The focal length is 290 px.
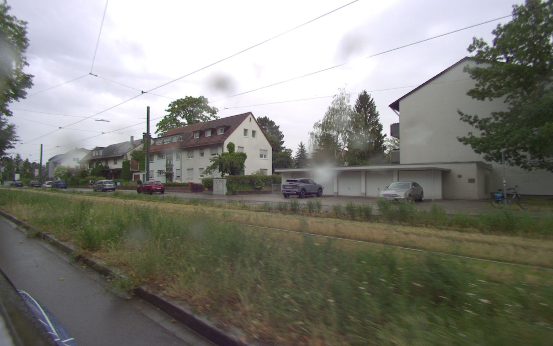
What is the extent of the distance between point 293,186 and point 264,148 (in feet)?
68.7

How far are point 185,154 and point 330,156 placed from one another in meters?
22.3

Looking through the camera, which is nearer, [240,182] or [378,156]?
[240,182]

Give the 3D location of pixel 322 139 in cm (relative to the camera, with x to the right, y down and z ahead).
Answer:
(750, -478, 4321)

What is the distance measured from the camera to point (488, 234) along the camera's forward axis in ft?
25.4

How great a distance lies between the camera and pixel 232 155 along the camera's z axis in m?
31.2

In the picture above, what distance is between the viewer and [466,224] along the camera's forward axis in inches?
347

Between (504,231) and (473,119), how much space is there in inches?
637

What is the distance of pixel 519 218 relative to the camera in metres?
8.20

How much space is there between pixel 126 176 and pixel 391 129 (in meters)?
49.8

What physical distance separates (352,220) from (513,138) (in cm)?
1075

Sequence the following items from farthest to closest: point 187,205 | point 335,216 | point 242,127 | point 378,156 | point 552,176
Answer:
point 378,156, point 242,127, point 552,176, point 187,205, point 335,216

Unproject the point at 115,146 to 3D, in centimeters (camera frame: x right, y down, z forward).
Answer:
(-3931, -616, 7213)

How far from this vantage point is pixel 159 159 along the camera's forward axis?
4875 centimetres

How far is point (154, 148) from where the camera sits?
51.1 m

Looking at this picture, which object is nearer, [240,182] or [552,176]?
[552,176]

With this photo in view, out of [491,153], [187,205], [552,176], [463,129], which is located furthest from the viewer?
[463,129]

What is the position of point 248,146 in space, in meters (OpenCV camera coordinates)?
(-3.38, -3.51, 40.70)

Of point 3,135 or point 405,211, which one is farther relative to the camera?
point 3,135

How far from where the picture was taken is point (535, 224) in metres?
8.00

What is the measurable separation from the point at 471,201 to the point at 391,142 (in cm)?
5485

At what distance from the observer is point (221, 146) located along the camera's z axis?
124 feet

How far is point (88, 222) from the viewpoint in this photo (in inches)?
288
